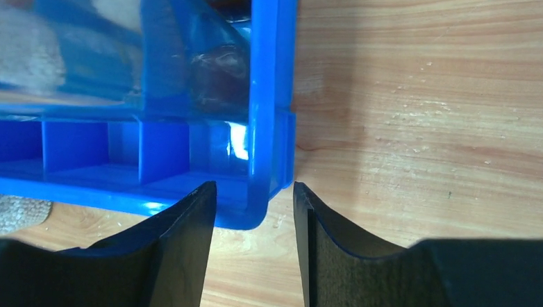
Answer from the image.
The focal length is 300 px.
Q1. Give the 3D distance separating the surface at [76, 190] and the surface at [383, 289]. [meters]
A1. 0.200 meters

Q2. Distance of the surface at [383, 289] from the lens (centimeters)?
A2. 4.7 centimeters

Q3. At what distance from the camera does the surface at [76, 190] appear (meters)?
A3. 0.188 meters

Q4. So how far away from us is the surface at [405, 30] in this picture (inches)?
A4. 7.6 inches

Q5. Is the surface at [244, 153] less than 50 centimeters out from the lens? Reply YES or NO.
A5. YES

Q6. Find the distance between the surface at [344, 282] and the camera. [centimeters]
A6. 5.7 centimeters

